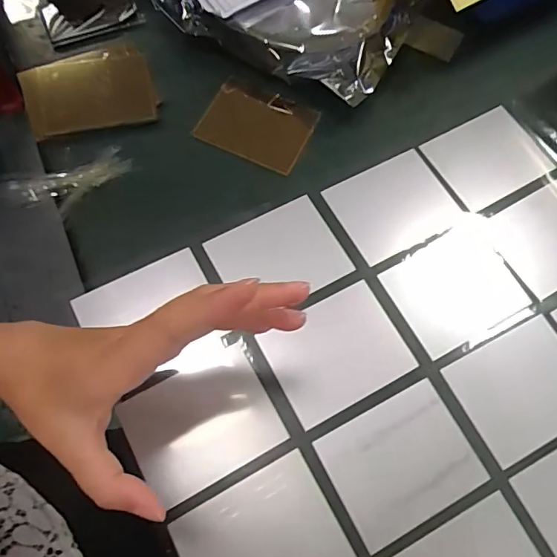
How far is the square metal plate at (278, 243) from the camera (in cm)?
39.8
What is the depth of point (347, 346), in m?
0.368
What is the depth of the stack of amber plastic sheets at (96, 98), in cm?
45.6
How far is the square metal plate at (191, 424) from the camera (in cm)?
35.0
